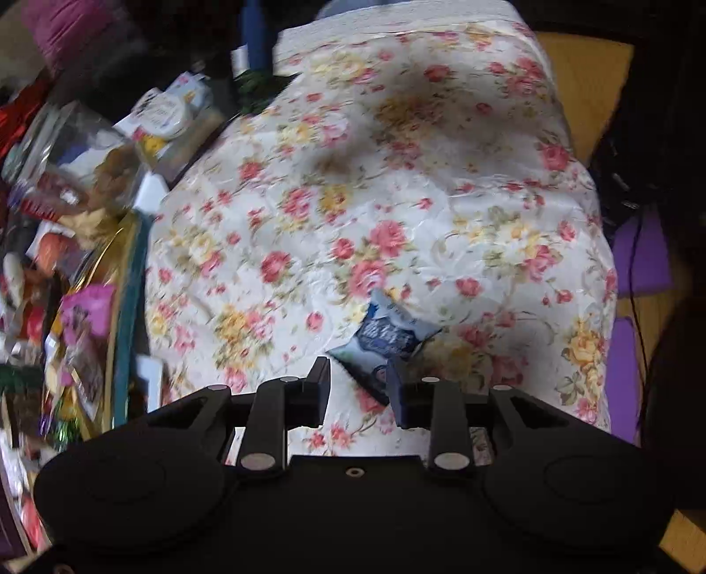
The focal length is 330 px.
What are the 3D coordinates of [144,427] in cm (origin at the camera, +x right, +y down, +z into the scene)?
(-5.2, 3.4, 6.3)

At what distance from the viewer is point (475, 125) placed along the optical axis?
0.221 meters

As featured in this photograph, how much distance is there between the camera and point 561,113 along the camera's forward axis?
20.1 centimetres

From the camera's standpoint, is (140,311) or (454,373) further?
(140,311)

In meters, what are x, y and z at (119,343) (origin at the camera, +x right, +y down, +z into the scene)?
(-0.229, 0.054, 0.255)

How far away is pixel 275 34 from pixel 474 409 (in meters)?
0.183

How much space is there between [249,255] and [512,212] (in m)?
0.204

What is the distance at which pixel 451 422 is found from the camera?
7.5 cm

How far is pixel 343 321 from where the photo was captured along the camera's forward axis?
226 millimetres

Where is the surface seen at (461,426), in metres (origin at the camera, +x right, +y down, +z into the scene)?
(0.026, 0.034, 0.073)

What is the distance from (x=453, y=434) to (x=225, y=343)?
0.751 ft

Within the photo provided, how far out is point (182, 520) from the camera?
39 millimetres

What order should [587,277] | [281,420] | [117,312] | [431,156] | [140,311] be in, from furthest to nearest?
[140,311] > [117,312] > [431,156] > [587,277] > [281,420]

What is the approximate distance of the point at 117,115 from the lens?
28.38 inches

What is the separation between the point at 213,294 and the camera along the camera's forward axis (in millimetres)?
267

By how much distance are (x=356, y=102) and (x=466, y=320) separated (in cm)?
20.7

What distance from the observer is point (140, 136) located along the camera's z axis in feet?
1.071

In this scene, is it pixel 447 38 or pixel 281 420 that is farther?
pixel 447 38

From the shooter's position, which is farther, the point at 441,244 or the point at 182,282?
the point at 182,282

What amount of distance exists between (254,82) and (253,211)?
0.159 m

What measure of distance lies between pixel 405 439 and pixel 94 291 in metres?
0.327

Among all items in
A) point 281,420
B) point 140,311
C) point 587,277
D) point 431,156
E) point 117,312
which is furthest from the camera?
point 140,311

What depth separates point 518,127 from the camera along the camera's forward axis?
209 millimetres
